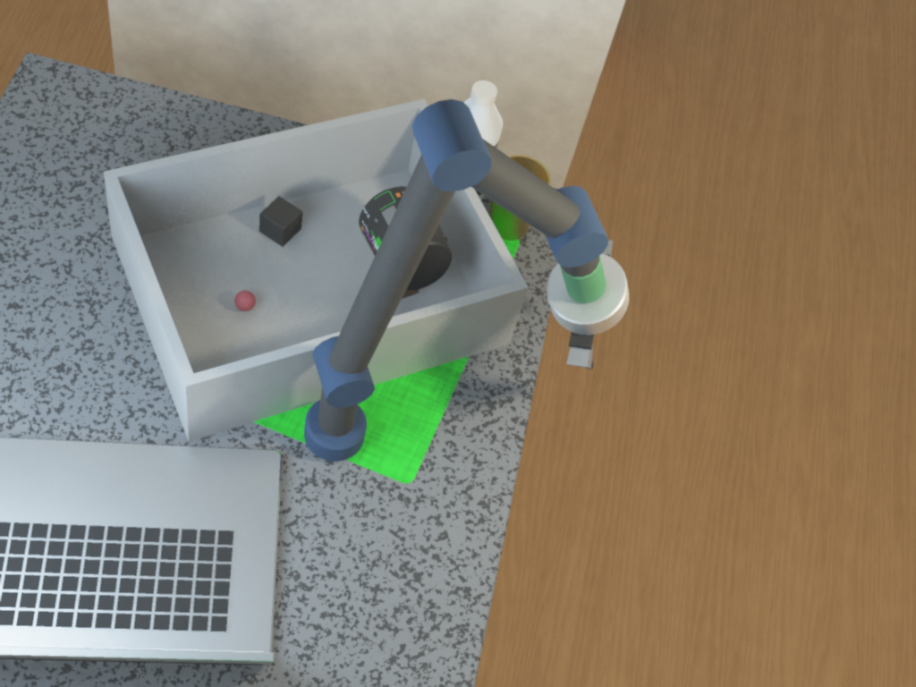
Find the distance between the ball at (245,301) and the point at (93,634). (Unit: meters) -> About 0.42m
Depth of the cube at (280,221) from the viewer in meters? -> About 1.57m
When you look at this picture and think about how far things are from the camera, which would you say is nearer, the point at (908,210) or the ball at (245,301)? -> The ball at (245,301)
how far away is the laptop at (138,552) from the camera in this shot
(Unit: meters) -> About 1.34m
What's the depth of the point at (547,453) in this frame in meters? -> About 2.27m
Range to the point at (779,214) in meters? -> About 2.65m
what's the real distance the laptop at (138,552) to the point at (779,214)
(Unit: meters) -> About 1.71m
